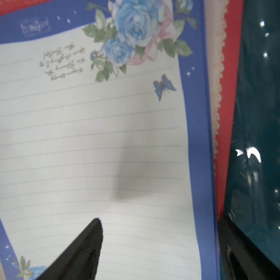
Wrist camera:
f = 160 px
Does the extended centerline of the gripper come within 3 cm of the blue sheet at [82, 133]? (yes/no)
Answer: No.
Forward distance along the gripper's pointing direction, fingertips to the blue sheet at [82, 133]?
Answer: The blue sheet at [82, 133] is 1.1 in ahead.
